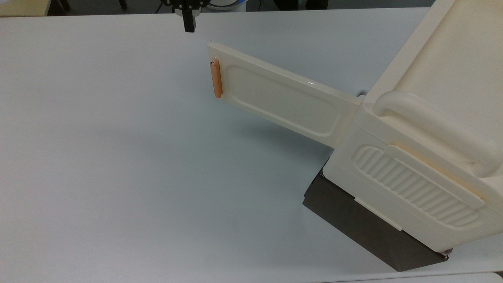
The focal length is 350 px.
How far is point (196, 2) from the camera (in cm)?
52.8
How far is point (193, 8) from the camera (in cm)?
53.2
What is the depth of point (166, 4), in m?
0.53
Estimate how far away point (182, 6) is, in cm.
53.0
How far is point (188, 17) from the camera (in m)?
0.54
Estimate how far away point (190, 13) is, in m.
0.54
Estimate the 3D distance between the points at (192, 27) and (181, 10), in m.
0.03
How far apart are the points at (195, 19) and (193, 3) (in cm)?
3.0
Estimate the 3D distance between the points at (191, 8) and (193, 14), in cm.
1.5
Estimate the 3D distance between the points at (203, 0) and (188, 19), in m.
0.04
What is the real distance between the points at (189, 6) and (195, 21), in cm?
2.7
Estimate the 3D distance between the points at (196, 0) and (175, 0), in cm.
3.1
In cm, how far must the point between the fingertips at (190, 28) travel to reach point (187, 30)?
1.2
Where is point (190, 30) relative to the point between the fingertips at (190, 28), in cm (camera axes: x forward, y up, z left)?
-1.0, -0.5, -0.2
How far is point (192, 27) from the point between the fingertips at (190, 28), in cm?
1.2
